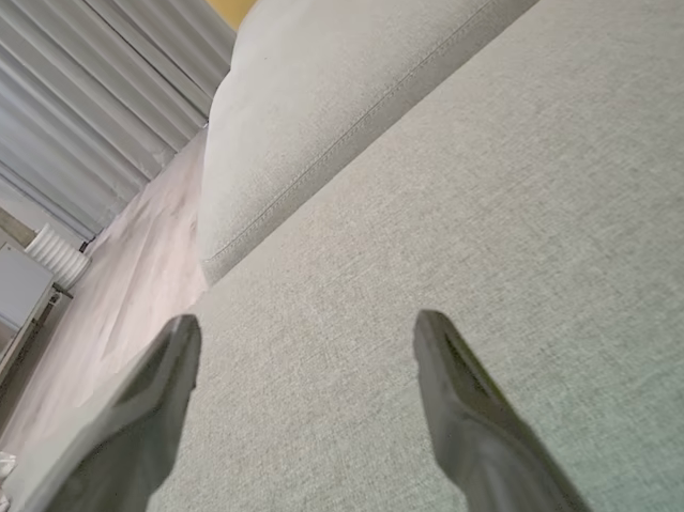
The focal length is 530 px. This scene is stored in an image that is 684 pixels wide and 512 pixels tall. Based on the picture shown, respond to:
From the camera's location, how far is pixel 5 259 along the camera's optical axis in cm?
273.7

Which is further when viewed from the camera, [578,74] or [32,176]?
[32,176]

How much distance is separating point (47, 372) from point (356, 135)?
2.28m

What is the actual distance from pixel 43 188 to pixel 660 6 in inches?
164.91

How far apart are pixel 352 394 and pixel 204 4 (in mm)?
3619

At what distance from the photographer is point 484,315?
20.8cm

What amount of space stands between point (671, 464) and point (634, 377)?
0.089 feet

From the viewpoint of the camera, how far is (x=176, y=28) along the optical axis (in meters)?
3.37

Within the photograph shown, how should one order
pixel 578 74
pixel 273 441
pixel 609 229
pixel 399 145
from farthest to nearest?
pixel 399 145 → pixel 578 74 → pixel 273 441 → pixel 609 229

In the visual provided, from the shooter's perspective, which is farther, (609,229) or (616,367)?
(609,229)

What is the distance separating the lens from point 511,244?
0.739 feet

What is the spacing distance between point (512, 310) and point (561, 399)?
0.138ft

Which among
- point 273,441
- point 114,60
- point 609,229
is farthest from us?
point 114,60

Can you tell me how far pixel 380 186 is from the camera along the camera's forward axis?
1.136 feet

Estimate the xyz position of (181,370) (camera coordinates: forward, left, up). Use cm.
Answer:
(8.9, 2.8, -2.0)

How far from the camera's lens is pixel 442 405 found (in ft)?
0.27

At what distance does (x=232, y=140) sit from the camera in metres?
0.86

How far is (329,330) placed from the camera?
266mm

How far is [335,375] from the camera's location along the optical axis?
0.24 m

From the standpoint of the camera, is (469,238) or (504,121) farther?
(504,121)

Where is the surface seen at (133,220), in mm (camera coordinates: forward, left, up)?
(3220, 1304, 221)

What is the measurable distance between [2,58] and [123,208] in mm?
1231

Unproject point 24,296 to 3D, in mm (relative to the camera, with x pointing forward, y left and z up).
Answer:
(2699, 1712, -217)
